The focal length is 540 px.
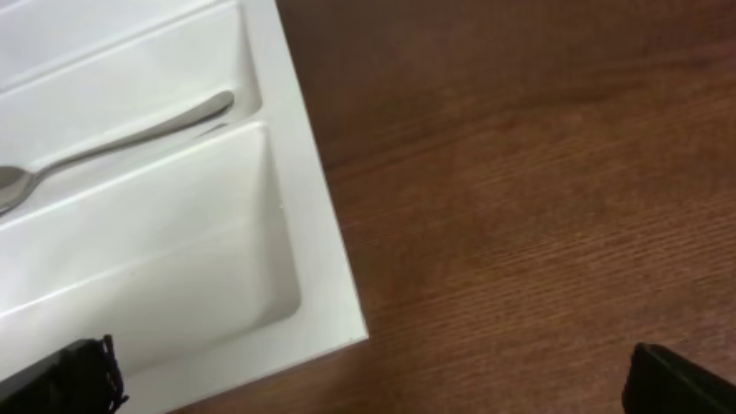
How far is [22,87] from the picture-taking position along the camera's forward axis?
0.980 ft

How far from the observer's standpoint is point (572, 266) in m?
0.214

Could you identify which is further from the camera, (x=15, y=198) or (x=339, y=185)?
(x=15, y=198)

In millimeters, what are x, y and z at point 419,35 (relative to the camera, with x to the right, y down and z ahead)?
(30, -101, 311)

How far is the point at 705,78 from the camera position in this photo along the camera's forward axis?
0.246 meters

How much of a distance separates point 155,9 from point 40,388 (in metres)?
0.360

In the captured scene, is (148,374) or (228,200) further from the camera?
(228,200)

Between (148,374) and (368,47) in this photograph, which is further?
(368,47)

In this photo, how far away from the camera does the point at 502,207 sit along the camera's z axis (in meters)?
0.236

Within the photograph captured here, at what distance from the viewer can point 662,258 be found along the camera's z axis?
207 mm

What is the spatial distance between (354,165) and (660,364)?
0.196 m

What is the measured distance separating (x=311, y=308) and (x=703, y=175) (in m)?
0.169

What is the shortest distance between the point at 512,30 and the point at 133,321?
0.245 meters

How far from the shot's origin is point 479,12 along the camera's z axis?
310 mm

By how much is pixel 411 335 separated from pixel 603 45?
17.9 cm

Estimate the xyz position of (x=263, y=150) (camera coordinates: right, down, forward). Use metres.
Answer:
(-0.047, -0.025, 0.238)

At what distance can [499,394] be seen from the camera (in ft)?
0.642

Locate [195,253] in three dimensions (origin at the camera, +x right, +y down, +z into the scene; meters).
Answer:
(-0.084, 0.022, 0.262)

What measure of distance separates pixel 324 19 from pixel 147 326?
0.213 meters

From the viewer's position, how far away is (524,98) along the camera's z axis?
0.266 m

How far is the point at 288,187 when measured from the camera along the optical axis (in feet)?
0.658

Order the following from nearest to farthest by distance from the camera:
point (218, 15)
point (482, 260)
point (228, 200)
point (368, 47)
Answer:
point (482, 260) → point (228, 200) → point (218, 15) → point (368, 47)

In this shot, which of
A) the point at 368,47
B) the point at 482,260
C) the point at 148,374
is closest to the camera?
the point at 148,374
